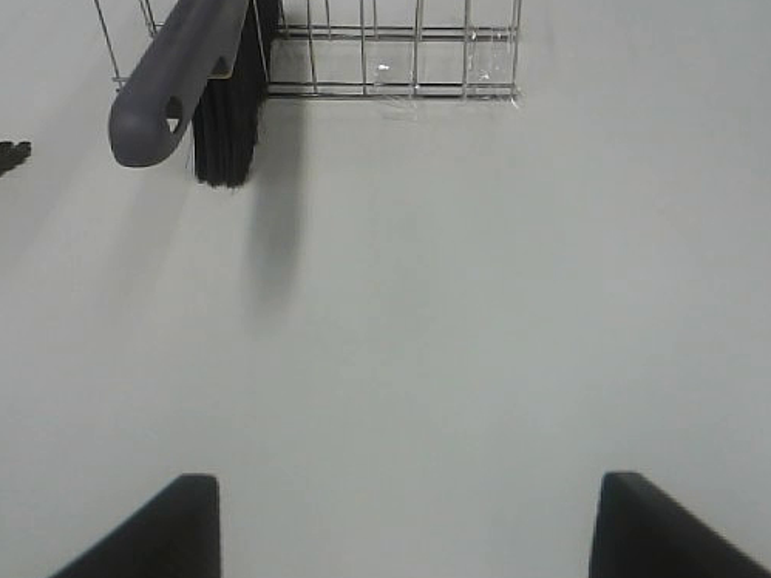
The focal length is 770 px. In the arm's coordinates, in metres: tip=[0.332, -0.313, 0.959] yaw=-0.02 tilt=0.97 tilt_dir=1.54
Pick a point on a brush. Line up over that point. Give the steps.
Brush: pixel (172, 76)
Spot straight below the gripper: below the picture
Error right in the picture ≈ -0.052 m
Error up in the picture ≈ 0.103 m
Picture right, in the arm's axes = (cos(yaw), sin(yaw)) = (cos(-0.02), sin(-0.02)) = (1.000, -0.020)
Picture up, in the arm's axes = (-sin(yaw), cos(yaw)) = (0.020, 1.000)
Move = error right · picture right + error up · picture up = -0.052 · (1.000, -0.020) + 0.103 · (0.020, 1.000) = (-0.050, 0.104) m
New position = tip + move = (0.332, -0.313) + (-0.050, 0.104) = (0.282, -0.209) m
Length of the move = √((-0.050)² + 0.104²) = 0.115 m
Lined up already (within 0.02 m)? 0.115 ≥ 0.02, so no
